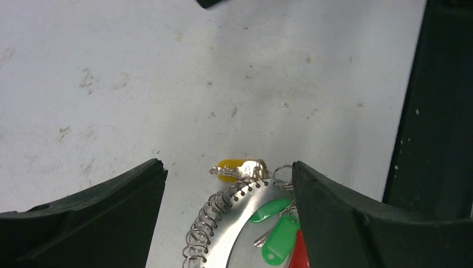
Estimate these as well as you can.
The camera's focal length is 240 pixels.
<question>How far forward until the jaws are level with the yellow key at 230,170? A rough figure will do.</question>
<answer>47 millimeters.</answer>
